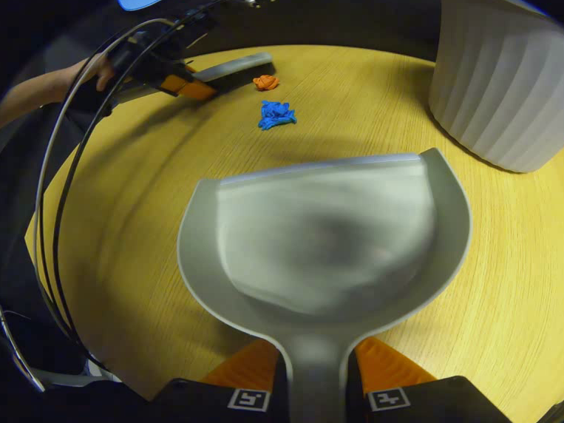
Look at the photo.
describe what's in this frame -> A gripper holds a grey dustpan over a round wooden table, with a second gripper holding a brush near small orange and blue crumpled pieces and a pale ribbed container off to the right.
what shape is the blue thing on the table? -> It's an irregular, crumpled lump.
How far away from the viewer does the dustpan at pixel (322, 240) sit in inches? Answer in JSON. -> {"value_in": 6.5}
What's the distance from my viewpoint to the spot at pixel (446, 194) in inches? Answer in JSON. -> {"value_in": 5.2}
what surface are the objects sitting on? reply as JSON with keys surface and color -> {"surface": "wooden table", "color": "yellow"}
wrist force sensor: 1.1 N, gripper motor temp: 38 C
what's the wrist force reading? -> 1.1 N
